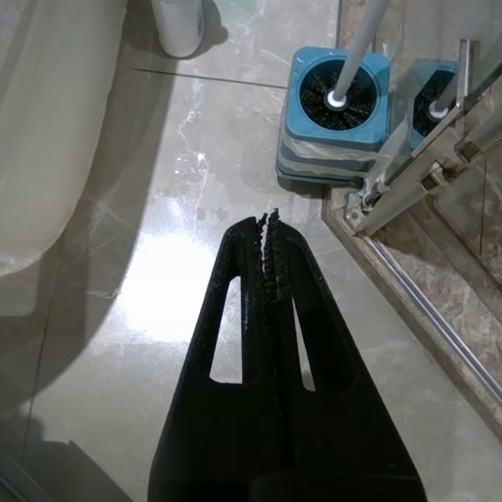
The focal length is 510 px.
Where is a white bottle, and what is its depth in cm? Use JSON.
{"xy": [183, 30], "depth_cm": 63.9}
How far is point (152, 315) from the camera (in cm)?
64.9
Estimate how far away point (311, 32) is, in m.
0.71
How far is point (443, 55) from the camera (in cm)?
37.2
